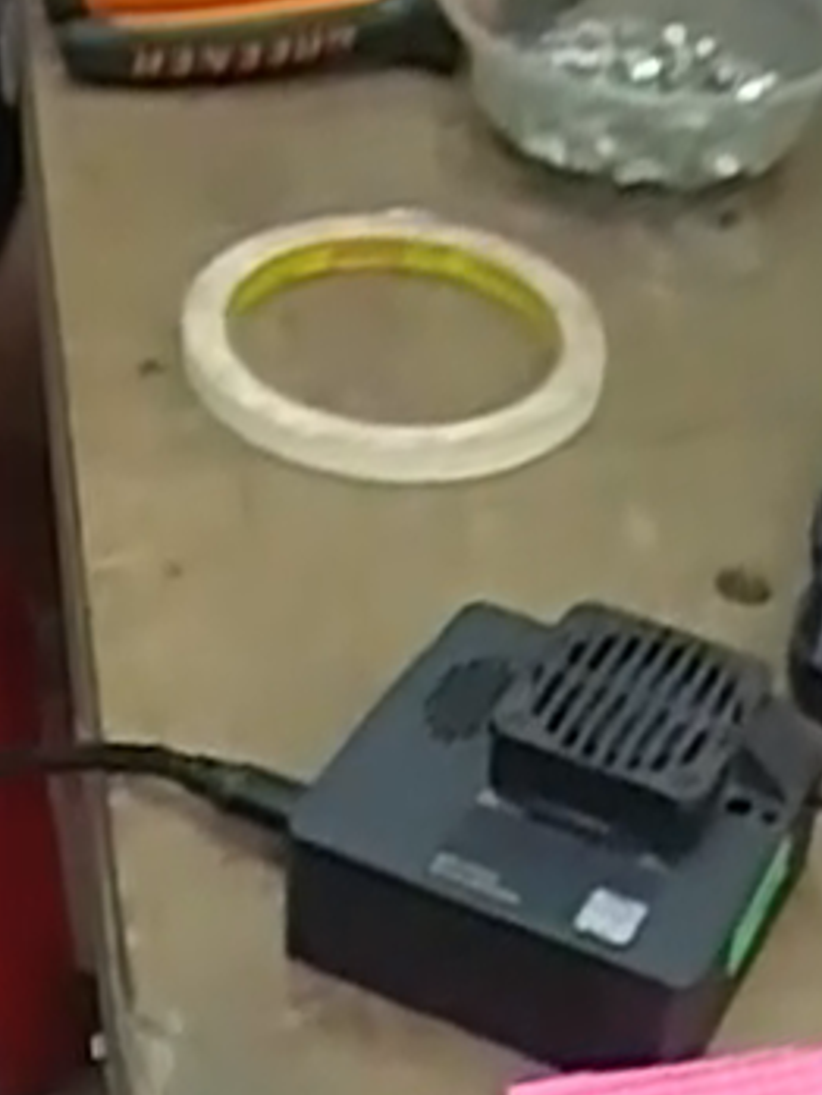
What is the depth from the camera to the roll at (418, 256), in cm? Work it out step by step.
Edges: (181, 347), (606, 347)
Actual size parallel to the image plane ≈ 10.1 cm
Apparent size = 606 - 181 = 425 px
Focal length ≈ 2370 px
Depth = focal length * actual size / apparent size = 2370 * 10.1 / 425 = 56.3 cm
